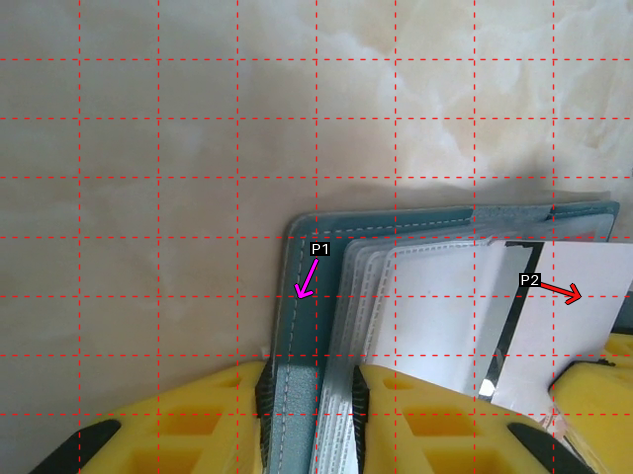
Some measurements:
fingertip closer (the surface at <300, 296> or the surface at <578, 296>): the surface at <300, 296>
